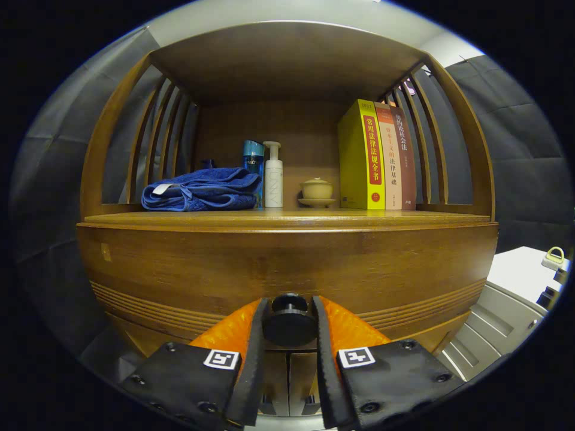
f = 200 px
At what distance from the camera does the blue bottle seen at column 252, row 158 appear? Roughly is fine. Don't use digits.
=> Forty-four centimetres
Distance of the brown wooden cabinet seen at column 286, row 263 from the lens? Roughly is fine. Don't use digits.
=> Fifteen centimetres
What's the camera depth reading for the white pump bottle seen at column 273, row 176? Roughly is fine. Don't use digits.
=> Forty-seven centimetres
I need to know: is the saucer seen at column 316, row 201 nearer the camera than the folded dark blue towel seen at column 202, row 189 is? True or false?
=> False
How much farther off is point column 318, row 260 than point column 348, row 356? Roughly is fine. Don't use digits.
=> Nine centimetres
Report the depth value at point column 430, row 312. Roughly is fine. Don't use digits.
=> Fifteen centimetres
